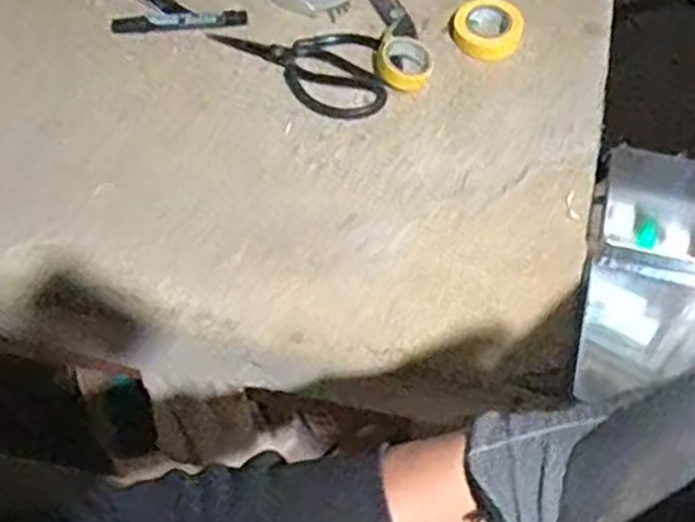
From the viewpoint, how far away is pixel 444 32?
80.7 centimetres

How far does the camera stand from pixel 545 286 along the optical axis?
66.3 centimetres

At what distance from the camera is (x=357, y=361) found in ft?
2.14

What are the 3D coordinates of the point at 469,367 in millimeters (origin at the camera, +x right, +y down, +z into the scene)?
(94, 82, 638)

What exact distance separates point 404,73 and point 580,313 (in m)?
0.28

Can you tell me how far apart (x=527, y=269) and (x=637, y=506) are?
1.162ft

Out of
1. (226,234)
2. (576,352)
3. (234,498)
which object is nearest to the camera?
(234,498)

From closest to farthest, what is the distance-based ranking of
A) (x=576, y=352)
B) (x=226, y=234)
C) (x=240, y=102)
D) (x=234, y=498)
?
(x=234, y=498), (x=576, y=352), (x=226, y=234), (x=240, y=102)

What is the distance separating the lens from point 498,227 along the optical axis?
2.283 ft

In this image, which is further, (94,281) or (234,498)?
(94,281)

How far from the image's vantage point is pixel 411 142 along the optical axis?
2.447 feet

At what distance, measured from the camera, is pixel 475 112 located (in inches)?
29.85

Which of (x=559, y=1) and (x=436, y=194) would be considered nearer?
(x=436, y=194)

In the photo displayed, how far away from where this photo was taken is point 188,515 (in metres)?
0.38

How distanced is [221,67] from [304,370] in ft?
0.99

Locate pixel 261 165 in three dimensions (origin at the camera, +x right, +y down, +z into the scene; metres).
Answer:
(-0.075, -0.083, 0.747)

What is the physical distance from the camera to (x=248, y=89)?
78.8 cm

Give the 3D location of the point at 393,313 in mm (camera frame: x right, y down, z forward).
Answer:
(37, 42, 662)

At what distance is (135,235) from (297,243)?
0.444 ft

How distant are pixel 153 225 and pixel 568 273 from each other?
1.136ft

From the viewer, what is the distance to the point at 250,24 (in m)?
0.83

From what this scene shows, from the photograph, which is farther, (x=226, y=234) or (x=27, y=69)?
(x=27, y=69)

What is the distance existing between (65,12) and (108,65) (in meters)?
0.08
